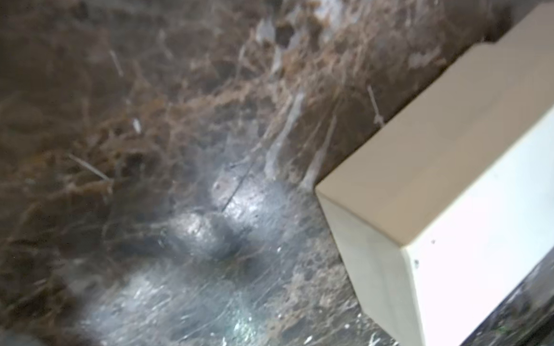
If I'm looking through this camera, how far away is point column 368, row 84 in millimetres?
108 mm.
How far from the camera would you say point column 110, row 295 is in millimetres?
78 mm.
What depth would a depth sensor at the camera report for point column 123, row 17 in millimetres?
64 mm.
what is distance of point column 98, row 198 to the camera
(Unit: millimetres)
70 mm.
